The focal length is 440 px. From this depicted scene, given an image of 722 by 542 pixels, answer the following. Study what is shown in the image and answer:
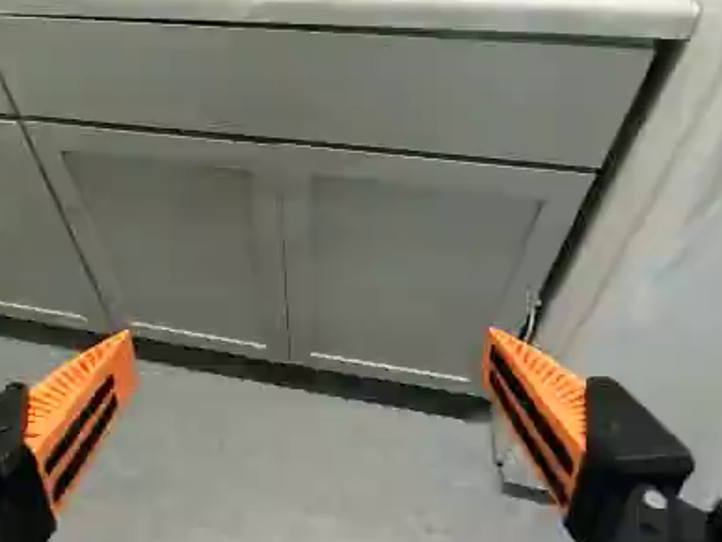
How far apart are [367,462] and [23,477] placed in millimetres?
877

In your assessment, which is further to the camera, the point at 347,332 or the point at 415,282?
the point at 347,332

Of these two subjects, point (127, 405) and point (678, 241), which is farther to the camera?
point (127, 405)

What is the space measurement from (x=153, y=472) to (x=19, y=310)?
1.810 feet

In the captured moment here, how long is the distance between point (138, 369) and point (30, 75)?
2.198 ft

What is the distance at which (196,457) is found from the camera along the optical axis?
0.880 m

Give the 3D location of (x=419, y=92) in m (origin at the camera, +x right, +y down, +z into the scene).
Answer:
(0.076, -0.237, 0.584)

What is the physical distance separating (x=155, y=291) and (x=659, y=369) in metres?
0.904

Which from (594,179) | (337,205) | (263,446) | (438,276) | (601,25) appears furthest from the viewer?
(263,446)

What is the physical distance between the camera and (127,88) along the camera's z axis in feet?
2.031

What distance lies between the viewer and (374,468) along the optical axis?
0.906 metres

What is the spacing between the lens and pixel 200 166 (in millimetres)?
715

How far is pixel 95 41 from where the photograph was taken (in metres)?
0.571

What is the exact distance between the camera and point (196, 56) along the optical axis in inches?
22.61

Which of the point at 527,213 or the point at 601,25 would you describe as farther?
the point at 527,213

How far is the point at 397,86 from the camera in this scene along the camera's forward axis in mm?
582

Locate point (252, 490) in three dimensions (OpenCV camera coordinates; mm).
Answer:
(-211, 421, 848)

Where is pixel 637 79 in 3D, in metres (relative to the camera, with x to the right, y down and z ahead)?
(0.327, -0.229, 0.552)

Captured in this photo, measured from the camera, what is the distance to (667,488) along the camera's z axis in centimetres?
12.3

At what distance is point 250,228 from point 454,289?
38.7 cm

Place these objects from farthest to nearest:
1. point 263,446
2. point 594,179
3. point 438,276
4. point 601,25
1. point 263,446
2. point 438,276
3. point 594,179
4. point 601,25

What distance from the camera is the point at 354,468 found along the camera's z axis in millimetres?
901

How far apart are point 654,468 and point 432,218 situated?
61.6cm
